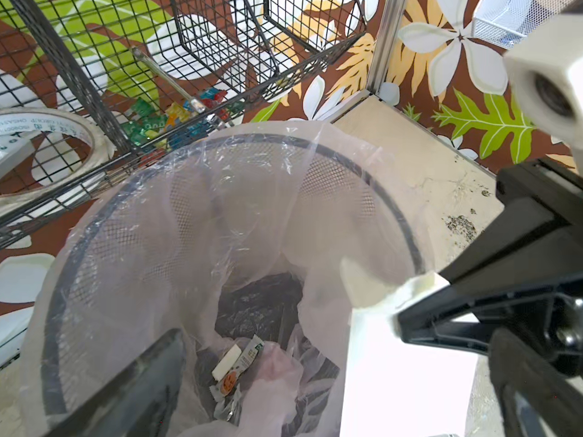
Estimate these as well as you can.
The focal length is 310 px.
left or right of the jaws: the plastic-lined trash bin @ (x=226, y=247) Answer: left
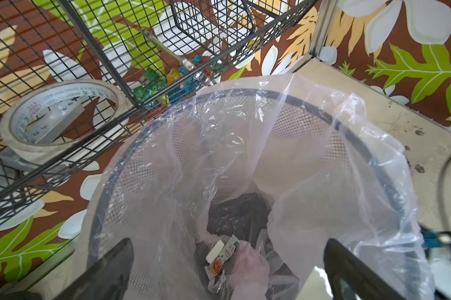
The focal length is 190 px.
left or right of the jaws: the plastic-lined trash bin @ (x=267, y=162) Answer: right
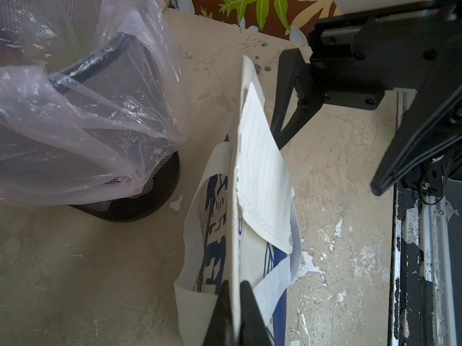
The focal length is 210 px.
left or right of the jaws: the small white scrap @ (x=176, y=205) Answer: left
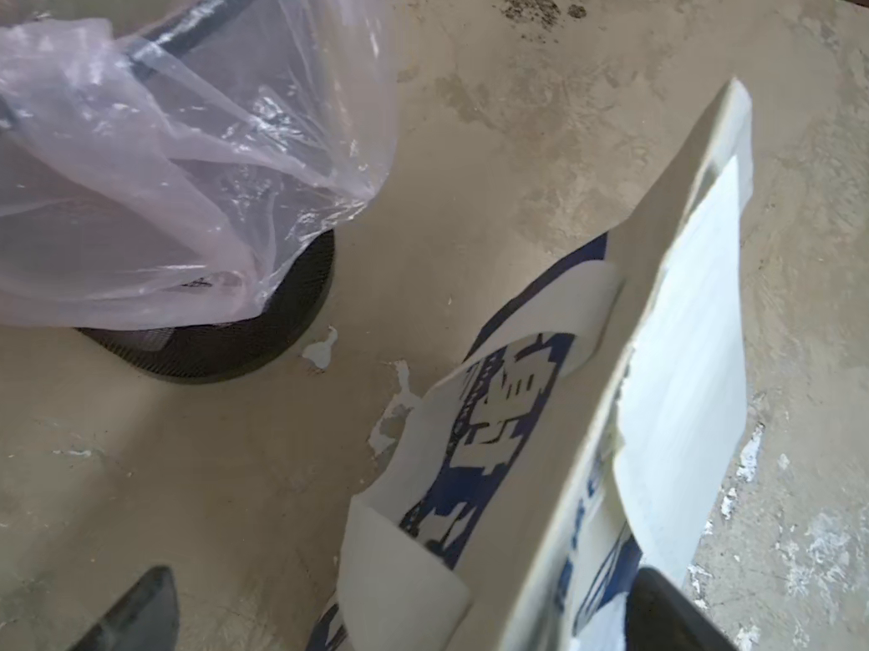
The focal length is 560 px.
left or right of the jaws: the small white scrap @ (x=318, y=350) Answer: left
